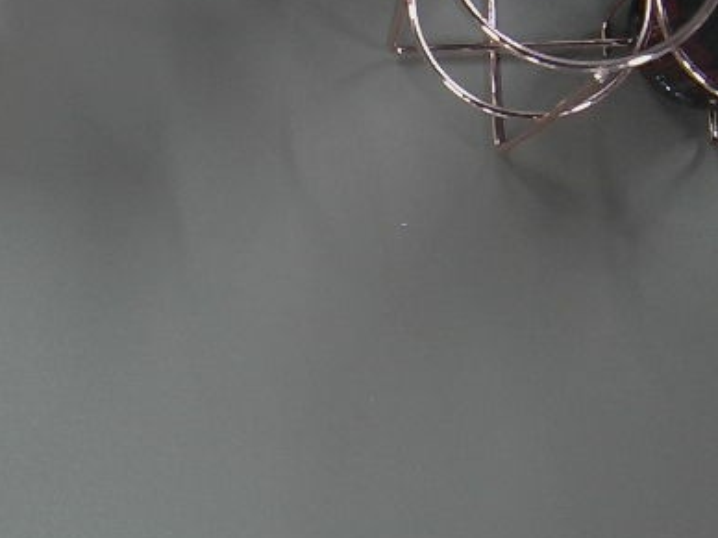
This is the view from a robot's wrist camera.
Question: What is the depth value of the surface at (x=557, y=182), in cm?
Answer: 37.2

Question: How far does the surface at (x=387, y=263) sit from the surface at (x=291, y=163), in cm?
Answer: 5.9

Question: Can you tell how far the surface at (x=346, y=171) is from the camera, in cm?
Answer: 36.6

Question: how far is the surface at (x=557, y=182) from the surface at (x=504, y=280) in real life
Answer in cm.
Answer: 4.7

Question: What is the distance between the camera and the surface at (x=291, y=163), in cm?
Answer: 36.4

